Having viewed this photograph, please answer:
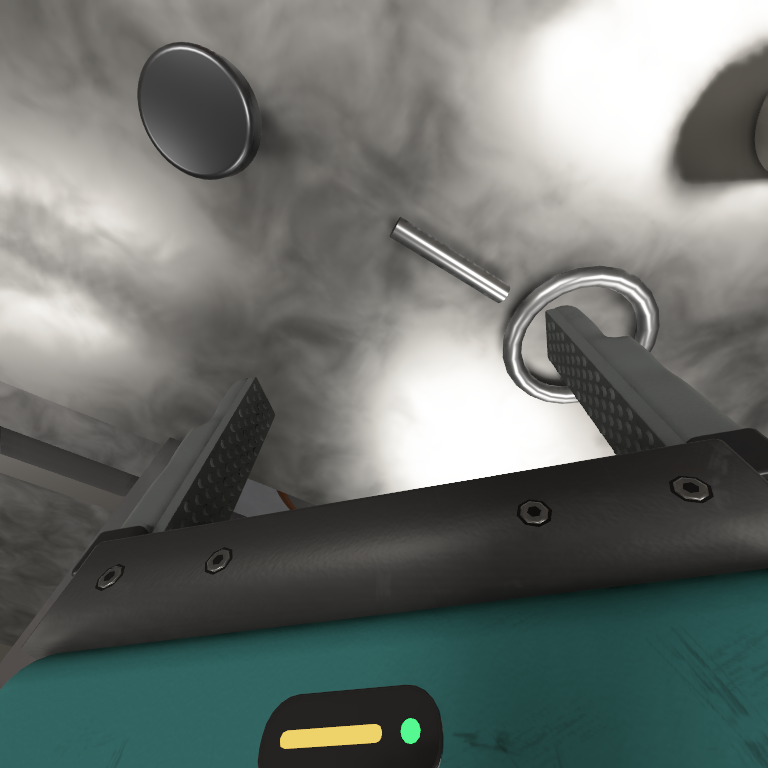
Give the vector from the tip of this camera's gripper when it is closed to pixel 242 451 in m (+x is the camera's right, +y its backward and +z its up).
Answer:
(-0.054, 0.018, -0.030)

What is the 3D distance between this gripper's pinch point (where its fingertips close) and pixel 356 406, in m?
0.233

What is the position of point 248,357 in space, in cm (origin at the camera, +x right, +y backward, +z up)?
(-12.3, -35.5, 2.4)

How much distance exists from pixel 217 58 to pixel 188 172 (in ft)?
0.197

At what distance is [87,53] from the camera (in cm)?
24.3

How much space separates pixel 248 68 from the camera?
246 millimetres

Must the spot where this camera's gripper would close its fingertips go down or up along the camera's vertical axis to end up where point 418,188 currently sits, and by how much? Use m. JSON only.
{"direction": "up", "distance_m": 0.133}

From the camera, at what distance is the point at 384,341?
1.128 ft

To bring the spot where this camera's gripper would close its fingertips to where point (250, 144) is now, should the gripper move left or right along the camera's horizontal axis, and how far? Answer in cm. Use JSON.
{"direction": "left", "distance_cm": 8.3}

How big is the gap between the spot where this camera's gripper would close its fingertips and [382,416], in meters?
0.238

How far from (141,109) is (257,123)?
62 millimetres

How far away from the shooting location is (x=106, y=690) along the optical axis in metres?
0.050

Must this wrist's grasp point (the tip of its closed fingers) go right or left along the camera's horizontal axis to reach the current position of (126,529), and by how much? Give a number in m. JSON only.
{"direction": "left", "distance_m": 0.066}

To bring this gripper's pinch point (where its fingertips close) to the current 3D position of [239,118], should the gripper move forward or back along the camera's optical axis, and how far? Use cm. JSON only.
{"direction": "forward", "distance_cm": 6.5}

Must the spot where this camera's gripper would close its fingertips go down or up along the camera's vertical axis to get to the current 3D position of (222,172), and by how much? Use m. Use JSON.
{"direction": "up", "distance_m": 0.119}

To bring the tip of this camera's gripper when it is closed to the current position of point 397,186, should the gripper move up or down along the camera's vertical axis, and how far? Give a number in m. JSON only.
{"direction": "up", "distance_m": 0.134}

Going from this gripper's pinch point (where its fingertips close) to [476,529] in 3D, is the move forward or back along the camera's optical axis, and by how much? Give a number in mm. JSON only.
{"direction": "back", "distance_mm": 96}

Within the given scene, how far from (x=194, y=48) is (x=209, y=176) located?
0.059 m

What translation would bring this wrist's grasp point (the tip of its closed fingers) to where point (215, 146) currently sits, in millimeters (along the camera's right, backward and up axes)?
(-102, -73, 130)

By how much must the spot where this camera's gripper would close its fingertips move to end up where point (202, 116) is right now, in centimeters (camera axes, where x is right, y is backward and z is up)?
(-10.6, -6.5, 14.2)
